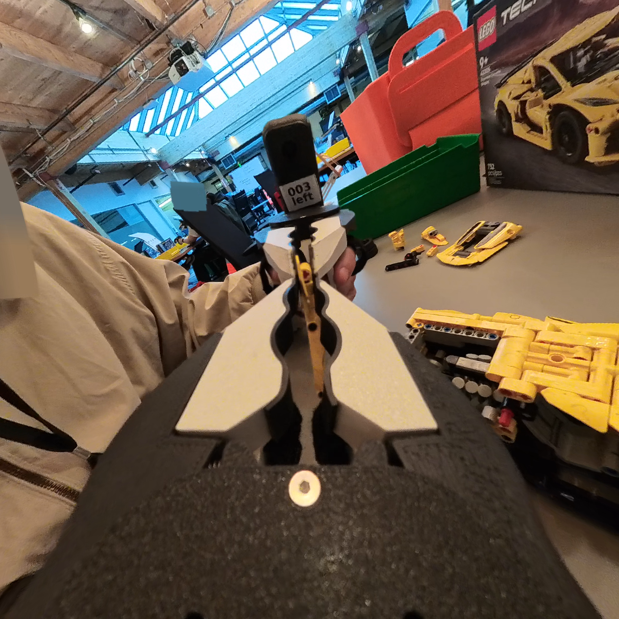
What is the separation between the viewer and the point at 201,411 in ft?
0.223

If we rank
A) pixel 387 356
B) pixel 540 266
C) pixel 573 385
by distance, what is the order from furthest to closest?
pixel 540 266
pixel 573 385
pixel 387 356

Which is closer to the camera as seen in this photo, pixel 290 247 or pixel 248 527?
pixel 248 527

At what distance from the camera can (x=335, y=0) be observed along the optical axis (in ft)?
16.126

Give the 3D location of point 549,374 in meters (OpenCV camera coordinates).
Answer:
(0.123, 0.033, 0.133)

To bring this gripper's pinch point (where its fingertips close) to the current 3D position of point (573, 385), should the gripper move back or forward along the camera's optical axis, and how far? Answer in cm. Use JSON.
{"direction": "back", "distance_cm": 2.8}

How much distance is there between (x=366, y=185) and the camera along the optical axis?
70.8 cm

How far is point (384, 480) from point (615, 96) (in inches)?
18.66

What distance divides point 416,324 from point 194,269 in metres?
3.673

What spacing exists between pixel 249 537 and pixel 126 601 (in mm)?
18

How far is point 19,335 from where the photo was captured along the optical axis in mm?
258

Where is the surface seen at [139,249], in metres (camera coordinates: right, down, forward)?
(-2.601, -0.913, 3.964)

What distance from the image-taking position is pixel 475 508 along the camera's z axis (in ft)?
0.164

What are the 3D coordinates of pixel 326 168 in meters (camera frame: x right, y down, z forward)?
(0.189, -1.599, 2.951)

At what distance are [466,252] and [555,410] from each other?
274mm

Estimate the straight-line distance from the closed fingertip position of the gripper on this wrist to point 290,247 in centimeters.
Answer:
3.5

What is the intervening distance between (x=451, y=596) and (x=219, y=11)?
5885 millimetres

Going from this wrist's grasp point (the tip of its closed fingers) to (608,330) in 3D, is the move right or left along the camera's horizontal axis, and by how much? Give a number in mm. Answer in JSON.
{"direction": "right", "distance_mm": 159}

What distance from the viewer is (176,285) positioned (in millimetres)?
416

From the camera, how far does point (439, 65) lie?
1.959ft

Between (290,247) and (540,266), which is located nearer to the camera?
(290,247)

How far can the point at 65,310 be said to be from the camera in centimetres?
29.2

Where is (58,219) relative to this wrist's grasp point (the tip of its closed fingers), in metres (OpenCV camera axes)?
(-0.324, -0.101, 0.184)

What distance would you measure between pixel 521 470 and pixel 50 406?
39.9 cm

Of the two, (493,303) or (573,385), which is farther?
(493,303)

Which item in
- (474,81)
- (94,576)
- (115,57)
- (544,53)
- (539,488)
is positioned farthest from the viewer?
(115,57)

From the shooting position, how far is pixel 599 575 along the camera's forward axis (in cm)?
12.1
